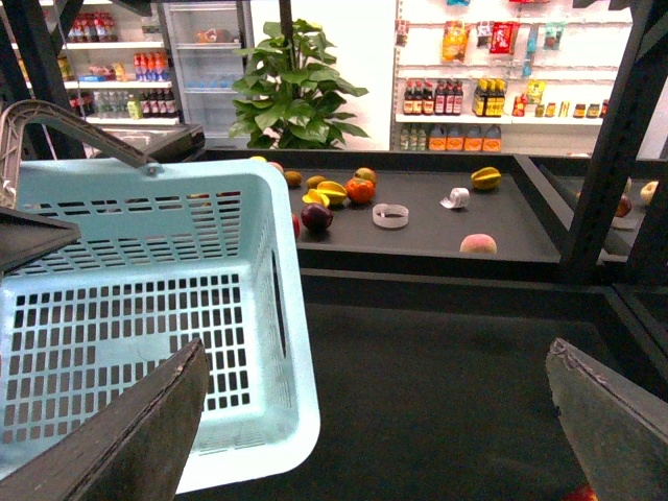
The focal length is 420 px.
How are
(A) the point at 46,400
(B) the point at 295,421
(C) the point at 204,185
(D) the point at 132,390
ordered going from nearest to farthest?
(D) the point at 132,390 → (B) the point at 295,421 → (C) the point at 204,185 → (A) the point at 46,400

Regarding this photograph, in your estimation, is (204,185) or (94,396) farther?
(94,396)

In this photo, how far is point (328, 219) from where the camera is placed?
3.698 feet

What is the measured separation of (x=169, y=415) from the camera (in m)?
0.080

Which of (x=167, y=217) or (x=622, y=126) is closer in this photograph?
(x=167, y=217)

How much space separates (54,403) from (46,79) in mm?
614

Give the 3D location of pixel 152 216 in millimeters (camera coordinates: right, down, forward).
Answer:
(-194, -42, 441)

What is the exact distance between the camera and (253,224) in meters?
0.482

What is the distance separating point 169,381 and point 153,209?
0.389 metres

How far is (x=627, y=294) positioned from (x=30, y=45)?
1.171 metres

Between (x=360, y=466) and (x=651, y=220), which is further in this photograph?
(x=651, y=220)

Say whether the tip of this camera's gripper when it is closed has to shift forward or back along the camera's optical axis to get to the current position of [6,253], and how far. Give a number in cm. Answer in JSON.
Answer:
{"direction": "forward", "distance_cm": 13.8}

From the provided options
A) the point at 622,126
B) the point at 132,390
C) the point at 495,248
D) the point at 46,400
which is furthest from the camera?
the point at 495,248

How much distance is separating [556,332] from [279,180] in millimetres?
596

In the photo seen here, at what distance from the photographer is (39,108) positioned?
1.015 feet

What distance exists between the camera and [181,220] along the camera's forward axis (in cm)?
45.6

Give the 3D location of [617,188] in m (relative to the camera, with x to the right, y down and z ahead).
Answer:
(0.472, -0.113, 0.687)

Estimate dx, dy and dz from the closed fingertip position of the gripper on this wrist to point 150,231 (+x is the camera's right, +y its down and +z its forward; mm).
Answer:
(-214, -50, 365)

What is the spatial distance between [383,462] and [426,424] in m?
0.088

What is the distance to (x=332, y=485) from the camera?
0.514m

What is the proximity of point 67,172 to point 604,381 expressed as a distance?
426mm

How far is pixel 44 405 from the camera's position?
1.537 ft

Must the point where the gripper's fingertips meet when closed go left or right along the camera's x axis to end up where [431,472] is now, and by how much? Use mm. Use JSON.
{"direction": "right", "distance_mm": 116}

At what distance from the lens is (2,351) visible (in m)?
0.479

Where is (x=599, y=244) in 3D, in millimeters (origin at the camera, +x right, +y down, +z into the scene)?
(478, -20, 743)

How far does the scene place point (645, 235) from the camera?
2.481 feet

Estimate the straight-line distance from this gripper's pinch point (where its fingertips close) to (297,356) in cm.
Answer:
26.4
